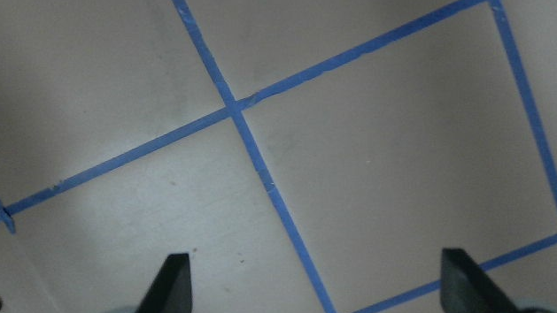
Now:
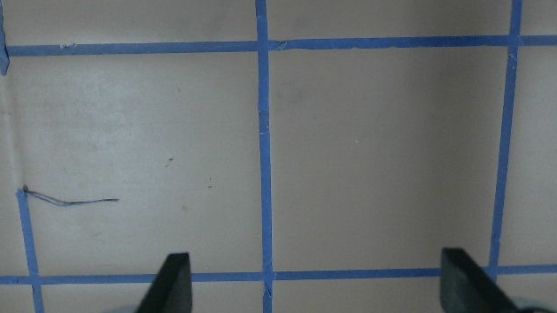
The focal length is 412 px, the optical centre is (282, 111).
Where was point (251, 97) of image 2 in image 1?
[245, 162]
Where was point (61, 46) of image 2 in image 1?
[51, 188]
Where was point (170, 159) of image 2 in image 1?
[195, 250]
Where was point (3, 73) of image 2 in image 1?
[13, 232]
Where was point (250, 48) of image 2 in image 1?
[221, 116]
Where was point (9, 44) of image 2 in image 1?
[6, 204]
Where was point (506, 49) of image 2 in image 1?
[486, 4]
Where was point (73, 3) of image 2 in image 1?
[42, 144]
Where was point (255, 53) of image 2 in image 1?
[229, 119]
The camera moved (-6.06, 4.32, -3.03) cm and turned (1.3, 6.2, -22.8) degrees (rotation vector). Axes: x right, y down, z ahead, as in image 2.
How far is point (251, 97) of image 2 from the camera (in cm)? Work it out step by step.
In image 1: (245, 162)
Lens distortion: small
Without the rotation = (245, 162) rotated by (-1.3, -6.2, 22.8) degrees = (181, 145)
Parallax in x = 181 - 251 = -70 px
Pixels from centre = 181 - 282 = -101 px
Depth = (focal length * move right - pixels from centre * move ahead) / parallax = (412 * (-6.06) - (-101) * (-3.03)) / (-70) = (-2496.72 - 306.03) / (-70) = -2802.75 / (-70) = 40.0 cm
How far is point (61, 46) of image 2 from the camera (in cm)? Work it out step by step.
In image 1: (51, 188)
Lens distortion: small
Without the rotation = (51, 188) rotated by (-1.3, -6.2, 22.8) degrees = (-26, 91)
Parallax in x = -26 - 61 = -87 px
Pixels from centre = -26 - 282 = -308 px
Depth = (focal length * move right - pixels from centre * move ahead) / parallax = (412 * (-6.06) - (-308) * (-3.03)) / (-87) = (-2496.72 - 933.24) / (-87) = -3429.96 / (-87) = 39.4 cm
